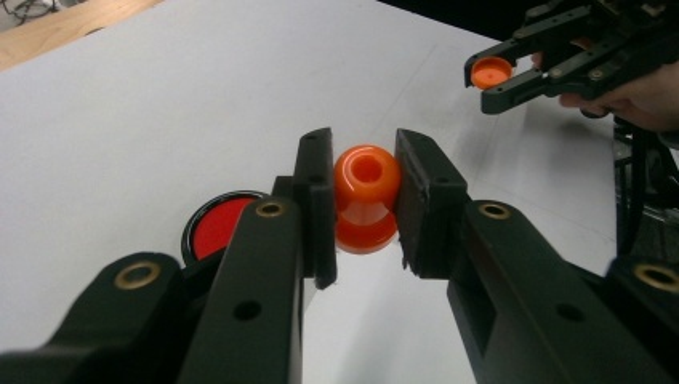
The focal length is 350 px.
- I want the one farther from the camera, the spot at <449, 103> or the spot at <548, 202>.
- the spot at <449, 103>
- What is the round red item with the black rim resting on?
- It is resting on the white surface.
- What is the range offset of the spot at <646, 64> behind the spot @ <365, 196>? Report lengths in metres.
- 0.125 m
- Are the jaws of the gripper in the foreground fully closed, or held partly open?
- They are partly open, with an orange object between them.
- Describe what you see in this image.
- A dark gripper in the foreground holds a shiny orange object over a white surface, with a round red item with a black rim to the left. At the upper right, a hand is near another dark gripper that has a small orange round piece at its tips. A strip of light wood and some cables show at the upper left.
